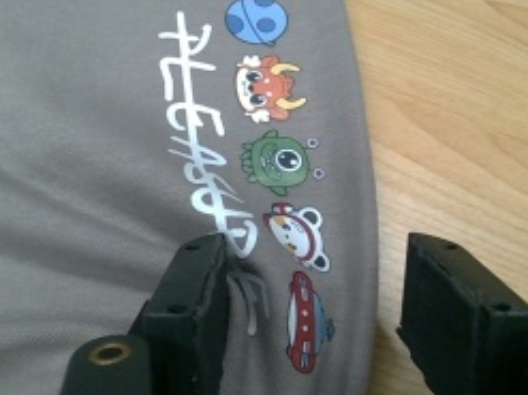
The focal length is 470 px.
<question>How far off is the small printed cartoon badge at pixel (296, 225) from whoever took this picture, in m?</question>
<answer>0.102 metres</answer>
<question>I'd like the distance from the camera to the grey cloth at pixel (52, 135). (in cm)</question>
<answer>10.4 centimetres</answer>
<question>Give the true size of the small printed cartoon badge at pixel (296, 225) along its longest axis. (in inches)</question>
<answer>0.6 inches</answer>
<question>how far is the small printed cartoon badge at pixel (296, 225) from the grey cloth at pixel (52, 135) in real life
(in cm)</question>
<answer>5.9 centimetres</answer>
